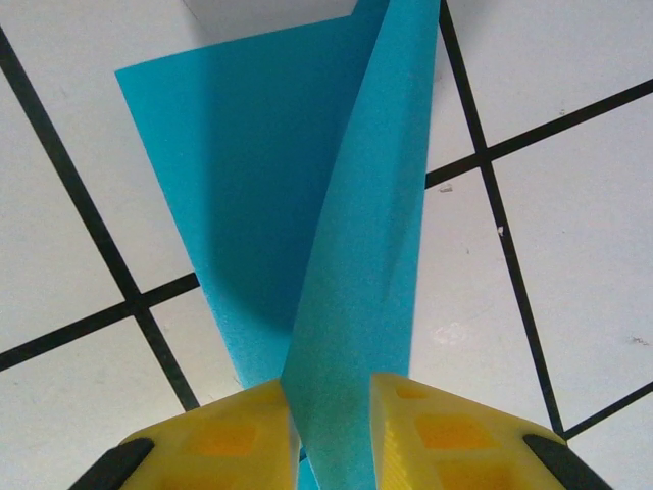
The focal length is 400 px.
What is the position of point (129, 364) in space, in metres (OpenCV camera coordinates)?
(-0.049, 0.029, 0.100)

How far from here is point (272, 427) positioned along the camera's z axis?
69 mm

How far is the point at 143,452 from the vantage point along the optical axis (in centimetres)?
6.2

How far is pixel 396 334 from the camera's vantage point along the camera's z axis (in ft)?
0.367

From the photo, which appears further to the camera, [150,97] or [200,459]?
[150,97]

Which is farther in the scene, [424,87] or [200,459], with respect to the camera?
[424,87]

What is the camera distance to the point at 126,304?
97 millimetres

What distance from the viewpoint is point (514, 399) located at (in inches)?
5.09

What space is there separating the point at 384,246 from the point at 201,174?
48 mm

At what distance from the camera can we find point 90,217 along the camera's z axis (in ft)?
0.303

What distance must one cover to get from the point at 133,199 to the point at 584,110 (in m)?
0.128

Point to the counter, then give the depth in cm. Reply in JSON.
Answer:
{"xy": [571, 254], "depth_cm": 12.6}

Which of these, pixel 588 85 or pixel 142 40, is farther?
pixel 588 85

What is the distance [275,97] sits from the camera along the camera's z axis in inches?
3.69

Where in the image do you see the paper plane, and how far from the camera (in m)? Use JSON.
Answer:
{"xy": [306, 204], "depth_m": 0.099}

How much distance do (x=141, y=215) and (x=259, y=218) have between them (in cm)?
2.8

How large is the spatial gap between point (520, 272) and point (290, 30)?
0.308ft

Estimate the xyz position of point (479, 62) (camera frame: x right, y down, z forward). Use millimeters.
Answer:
(41, -51, 109)

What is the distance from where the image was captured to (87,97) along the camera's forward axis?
88 millimetres
